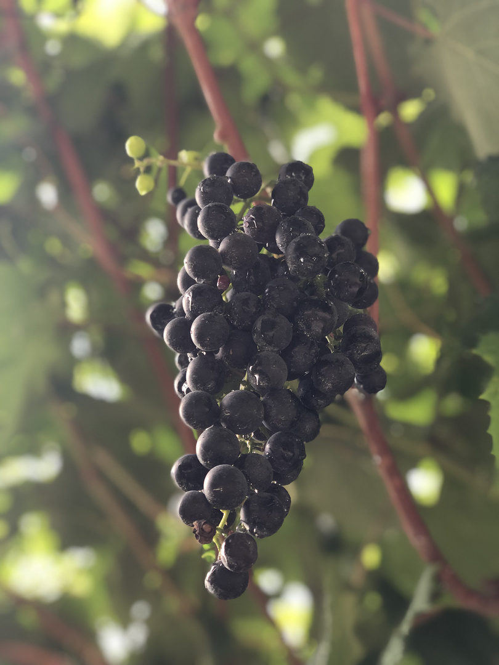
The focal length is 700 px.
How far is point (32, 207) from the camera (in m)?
0.40
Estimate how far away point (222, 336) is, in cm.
18.3
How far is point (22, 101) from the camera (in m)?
0.39
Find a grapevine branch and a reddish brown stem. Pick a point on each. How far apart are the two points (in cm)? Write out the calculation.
Grapevine branch: at (115, 510), depth: about 40.3 cm
Reddish brown stem: at (170, 127), depth: about 34.9 cm
Difference in the image plane: about 20.7 cm
Depth difference = 40.3 - 34.9 = 5.4 cm
Total distance = sqrt(difference in the image plane^2 + depth difference^2) = sqrt(20.7^2 + 5.4^2) = 21.4 cm
